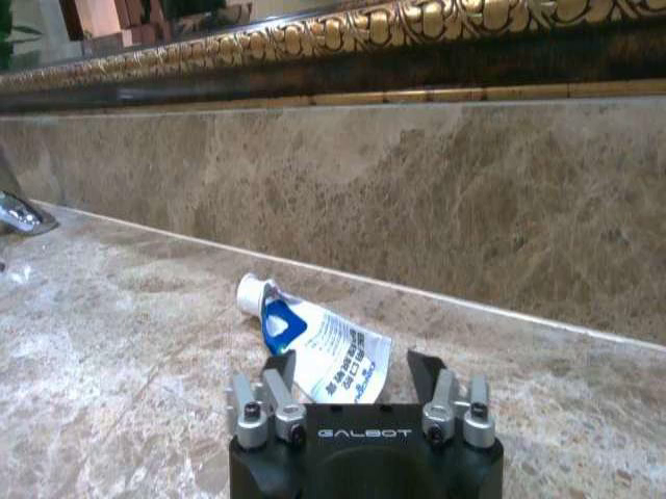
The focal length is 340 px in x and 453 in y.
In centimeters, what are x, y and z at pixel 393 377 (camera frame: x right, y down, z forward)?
(4.0, 6.2, 23.3)

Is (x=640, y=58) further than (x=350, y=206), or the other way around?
(x=350, y=206)

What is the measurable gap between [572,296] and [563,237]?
3.5 cm

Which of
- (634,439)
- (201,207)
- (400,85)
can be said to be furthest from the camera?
(201,207)

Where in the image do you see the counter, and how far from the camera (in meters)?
(125,344), 0.292 meters

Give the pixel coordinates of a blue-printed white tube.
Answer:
[317, 348]

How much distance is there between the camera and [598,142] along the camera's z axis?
0.694 feet

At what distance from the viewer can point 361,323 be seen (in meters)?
0.282

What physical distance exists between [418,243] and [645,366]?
0.161 m

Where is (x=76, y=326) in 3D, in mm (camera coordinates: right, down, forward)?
(-247, 50, 320)

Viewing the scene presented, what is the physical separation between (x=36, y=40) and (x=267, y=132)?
1.432 m

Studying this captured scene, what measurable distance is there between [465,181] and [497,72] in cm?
6.0

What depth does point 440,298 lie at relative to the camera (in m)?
0.294

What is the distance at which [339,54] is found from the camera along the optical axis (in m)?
0.269

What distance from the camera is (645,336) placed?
22.8 centimetres

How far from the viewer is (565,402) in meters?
0.203

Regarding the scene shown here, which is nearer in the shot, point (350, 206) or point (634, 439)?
point (634, 439)

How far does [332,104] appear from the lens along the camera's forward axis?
0.973 feet

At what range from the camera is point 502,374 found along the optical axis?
0.225 meters
